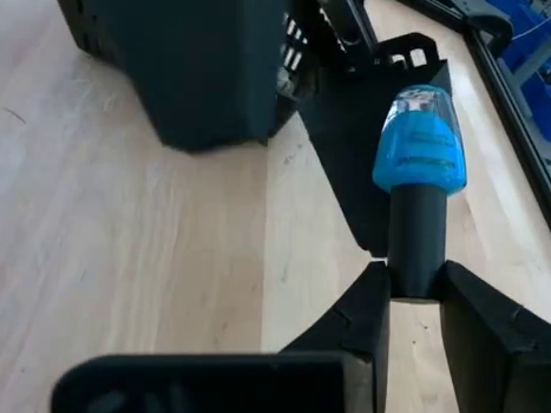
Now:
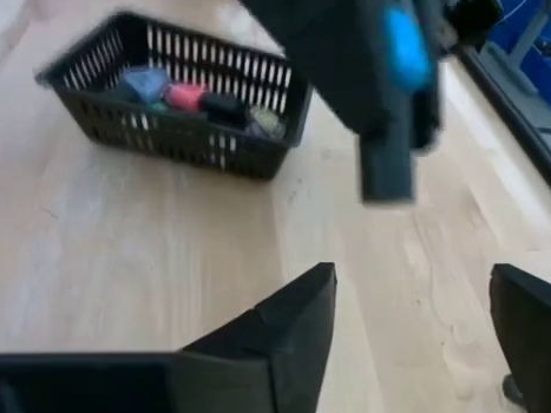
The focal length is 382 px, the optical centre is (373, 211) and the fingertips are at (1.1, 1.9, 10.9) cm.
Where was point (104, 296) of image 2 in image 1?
[64, 221]
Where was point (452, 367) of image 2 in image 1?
[420, 367]
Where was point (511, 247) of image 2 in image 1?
[495, 258]
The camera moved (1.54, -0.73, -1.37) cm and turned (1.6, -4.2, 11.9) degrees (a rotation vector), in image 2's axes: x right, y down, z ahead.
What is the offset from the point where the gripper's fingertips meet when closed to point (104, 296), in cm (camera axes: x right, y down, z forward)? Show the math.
In image 1: (64, 221)
Lens distortion: small
Corrected for the turn = (64, 221) rotated by (-1.6, 4.2, -11.9) degrees = (116, 288)
Parallax in x = 116 − 104 = 12 px
Pixels from centre = 116 − 373 = -257 px
Depth = (focal length × move right − pixels from centre × move ahead) ÷ parallax = (382 × 1.54 − (-257) × (-1.37)) ÷ 12 = (588.28 − 352.09) ÷ 12 = 236.19 ÷ 12 = 19.7 cm
Right of the camera ≈ -14.1 cm
Down from the camera ≈ 4.5 cm
From the fingertips = (right, down, depth) − fingertips = (-14.1, 4.5, 19.7) − (1.1, 1.9, 10.9) = (-15.2, 2.6, 8.8) cm
Between the fingers? no
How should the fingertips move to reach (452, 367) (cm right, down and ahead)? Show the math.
In image 1: (420, 367)
Lens distortion: small
Corrected for the turn = (420, 367) rotated by (-1.6, 4.2, -11.9) degrees = (483, 366)
Parallax in x = 483 − 452 = 31 px
Pixels from centre = 483 − 373 = 110 px
Depth = (focal length × move right − pixels from centre × move ahead) ÷ parallax = (382 × 1.54 − 110 × (-1.37)) ÷ 31 = (588.28 − (-150.7)) ÷ 31 = 738.98 ÷ 31 = 23.8 cm
Right of the camera = (x − centre x) × depth ÷ focal length = (452 − 373) × 23.8 ÷ 382 = 4.9 cm
Down from the camera = (y − centre y) × depth ÷ focal length = (367 − 211) × 23.8 ÷ 382 = 9.7 cm
From the fingertips = (right, down, depth) − fingertips = (4.9, 9.7, 23.8) − (1.1, 1.9, 10.9) = (3.8, 7.8, 12.9) cm
Between the fingers? no
